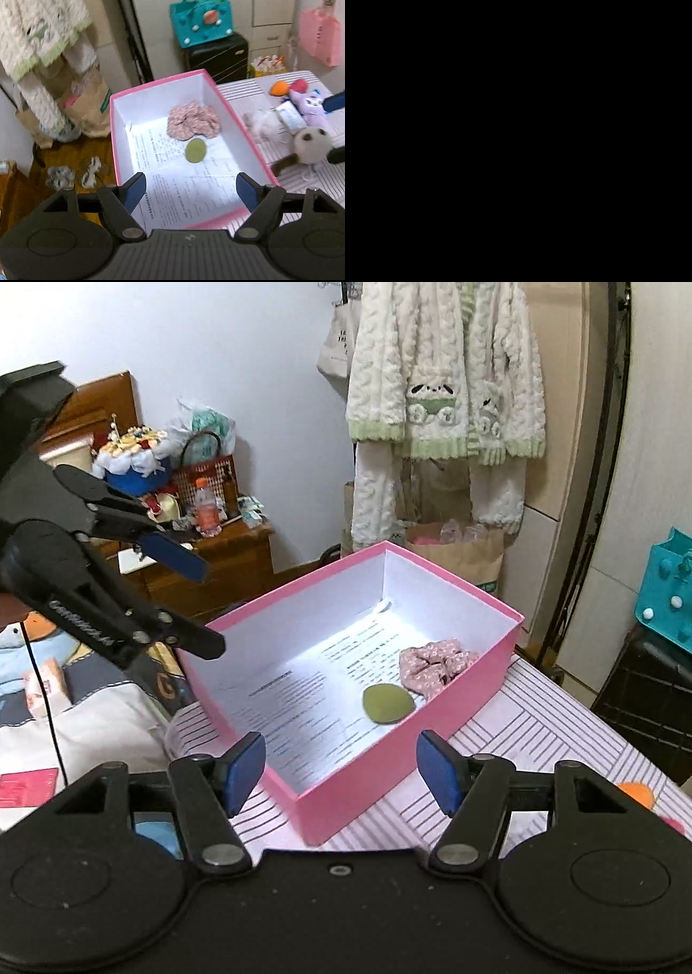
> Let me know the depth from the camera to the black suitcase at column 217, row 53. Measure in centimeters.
91.6 centimeters
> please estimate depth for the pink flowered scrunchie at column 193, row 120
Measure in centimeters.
40.7 centimeters
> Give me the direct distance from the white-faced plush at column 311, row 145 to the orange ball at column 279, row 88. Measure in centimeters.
20.3 centimeters
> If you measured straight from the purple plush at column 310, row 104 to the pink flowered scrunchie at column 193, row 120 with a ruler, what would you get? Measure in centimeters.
27.6 centimeters
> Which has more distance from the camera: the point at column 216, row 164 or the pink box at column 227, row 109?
the point at column 216, row 164
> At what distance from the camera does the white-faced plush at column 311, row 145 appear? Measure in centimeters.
30.3 centimeters
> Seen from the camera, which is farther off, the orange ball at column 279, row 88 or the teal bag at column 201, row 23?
the teal bag
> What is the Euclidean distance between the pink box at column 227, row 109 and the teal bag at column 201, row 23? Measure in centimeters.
70.4 centimeters
